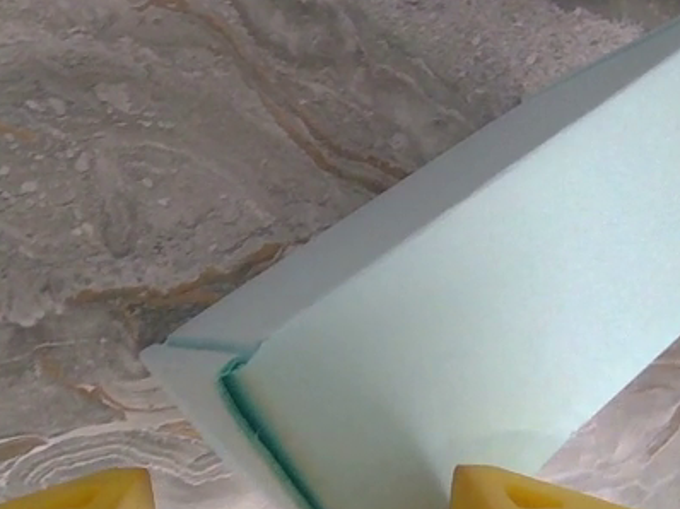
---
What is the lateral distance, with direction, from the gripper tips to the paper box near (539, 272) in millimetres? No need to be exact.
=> Right 39 mm
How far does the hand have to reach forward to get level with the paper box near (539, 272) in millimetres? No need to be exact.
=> 30 mm
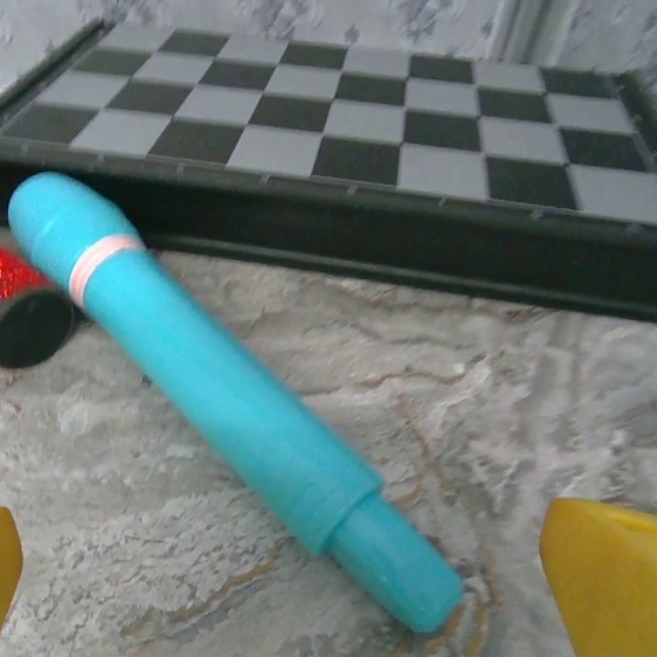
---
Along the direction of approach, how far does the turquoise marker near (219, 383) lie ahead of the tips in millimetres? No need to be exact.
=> 85 mm
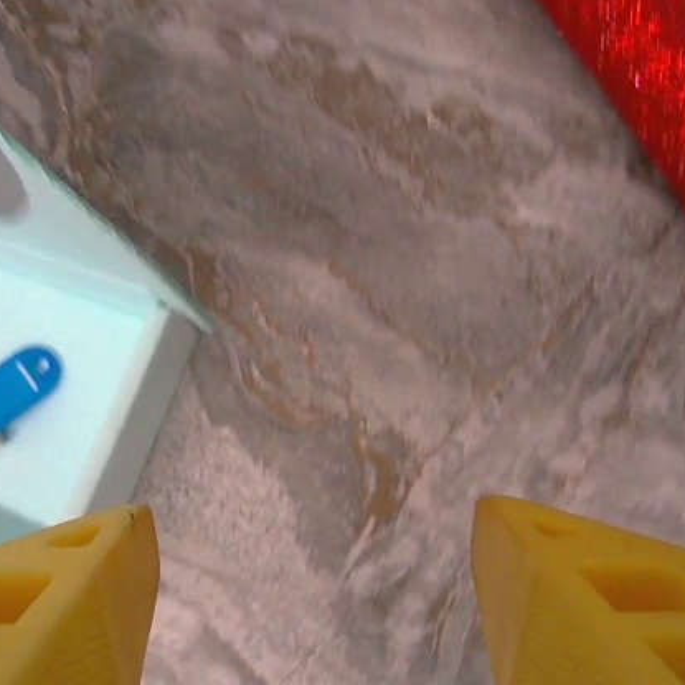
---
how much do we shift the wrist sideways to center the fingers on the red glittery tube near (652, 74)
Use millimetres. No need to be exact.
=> Right 113 mm
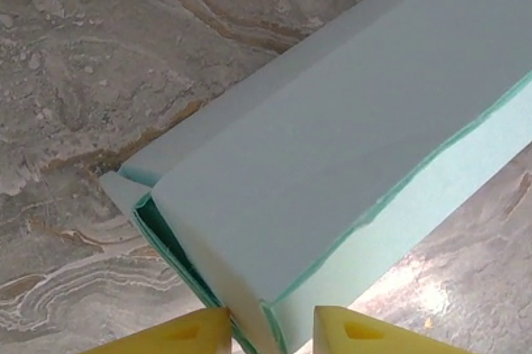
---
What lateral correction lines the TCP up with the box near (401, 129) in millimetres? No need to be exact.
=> Right 21 mm
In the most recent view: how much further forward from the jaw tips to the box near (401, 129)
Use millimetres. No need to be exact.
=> 9 mm
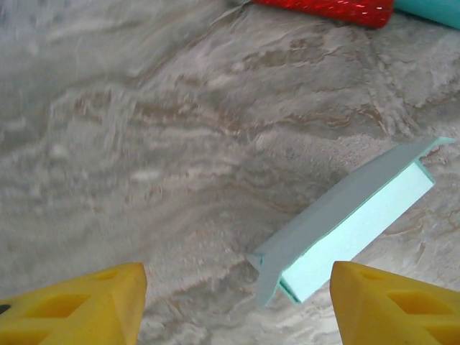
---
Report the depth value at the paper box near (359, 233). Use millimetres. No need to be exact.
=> 212 mm
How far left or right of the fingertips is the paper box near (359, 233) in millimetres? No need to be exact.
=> Right 93 mm
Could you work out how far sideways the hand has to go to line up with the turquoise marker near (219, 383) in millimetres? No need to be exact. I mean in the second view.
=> Left 19 mm
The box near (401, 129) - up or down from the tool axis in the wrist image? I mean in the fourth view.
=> Up
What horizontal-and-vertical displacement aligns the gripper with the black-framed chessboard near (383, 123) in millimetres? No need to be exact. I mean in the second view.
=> Right 57 mm, then up 50 mm
